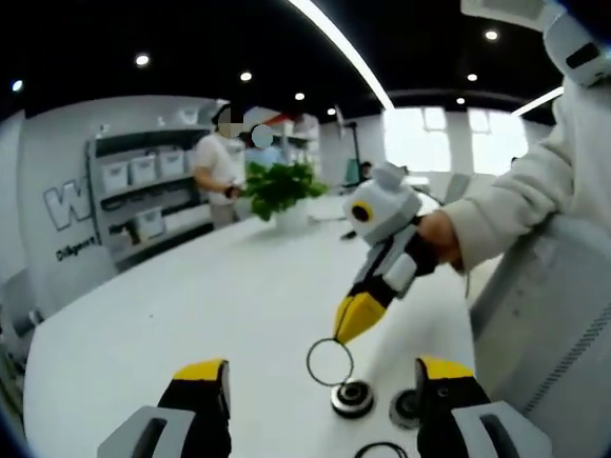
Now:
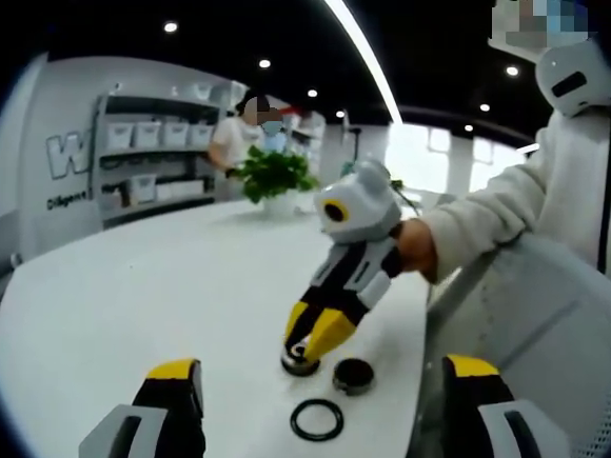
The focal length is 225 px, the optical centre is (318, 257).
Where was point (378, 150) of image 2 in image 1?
[377, 139]
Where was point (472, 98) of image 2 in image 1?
[458, 70]
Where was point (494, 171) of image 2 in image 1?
[494, 139]
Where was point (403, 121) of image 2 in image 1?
[395, 106]
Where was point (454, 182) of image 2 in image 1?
[457, 158]
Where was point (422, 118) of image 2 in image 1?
[414, 100]
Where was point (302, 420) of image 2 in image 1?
out of view
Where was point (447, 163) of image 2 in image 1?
[446, 140]
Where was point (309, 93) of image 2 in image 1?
[296, 96]
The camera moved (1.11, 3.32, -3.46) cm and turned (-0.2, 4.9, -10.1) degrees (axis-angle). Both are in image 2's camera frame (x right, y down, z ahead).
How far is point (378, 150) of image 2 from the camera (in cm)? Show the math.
Match in image 1: (377, 139)
Lens distortion: too large to triangulate
Depth: about 455.4 cm
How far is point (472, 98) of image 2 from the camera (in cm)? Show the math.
Match in image 1: (458, 70)
Lens distortion: too large to triangulate
Depth: about 251.3 cm
